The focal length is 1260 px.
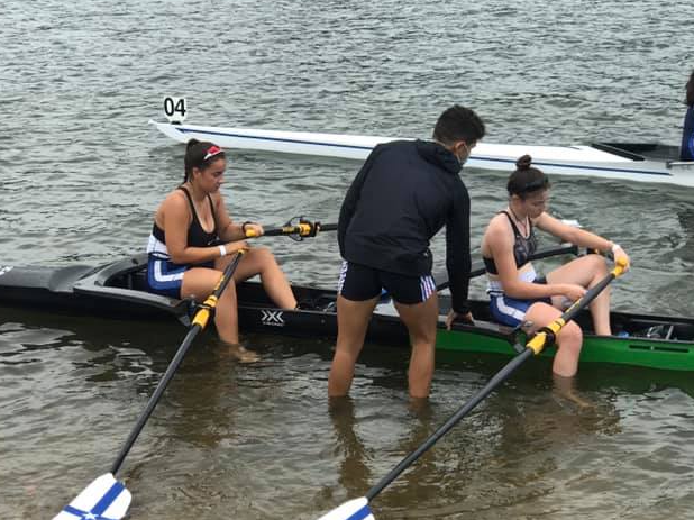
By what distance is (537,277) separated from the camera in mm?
9364

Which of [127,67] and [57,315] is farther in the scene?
[127,67]

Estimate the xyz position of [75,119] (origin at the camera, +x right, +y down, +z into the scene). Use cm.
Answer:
(-376, -195, 1757)

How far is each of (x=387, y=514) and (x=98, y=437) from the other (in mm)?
2221

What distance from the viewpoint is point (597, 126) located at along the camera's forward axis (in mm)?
16645

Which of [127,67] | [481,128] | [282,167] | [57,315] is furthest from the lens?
[127,67]

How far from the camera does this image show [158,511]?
7.31 meters

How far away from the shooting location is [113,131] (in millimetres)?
17059

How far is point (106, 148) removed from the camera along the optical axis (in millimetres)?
16303

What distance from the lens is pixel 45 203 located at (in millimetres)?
14011

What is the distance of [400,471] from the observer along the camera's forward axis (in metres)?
7.16

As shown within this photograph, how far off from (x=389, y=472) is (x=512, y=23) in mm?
16484

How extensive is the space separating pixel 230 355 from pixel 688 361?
340cm

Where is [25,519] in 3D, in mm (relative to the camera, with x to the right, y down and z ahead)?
(-1833, 1478, 7181)

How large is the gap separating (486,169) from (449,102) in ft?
10.9

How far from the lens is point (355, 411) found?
868 cm

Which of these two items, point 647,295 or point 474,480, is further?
point 647,295

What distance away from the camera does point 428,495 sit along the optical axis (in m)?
7.46

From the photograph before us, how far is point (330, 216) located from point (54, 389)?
525cm

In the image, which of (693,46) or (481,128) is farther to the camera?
(693,46)

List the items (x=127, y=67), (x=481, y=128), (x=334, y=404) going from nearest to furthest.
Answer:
(x=481, y=128) < (x=334, y=404) < (x=127, y=67)

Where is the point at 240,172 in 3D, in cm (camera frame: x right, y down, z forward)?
(-129, -106, 1532)

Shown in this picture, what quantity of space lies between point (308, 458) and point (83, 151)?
9.12 meters
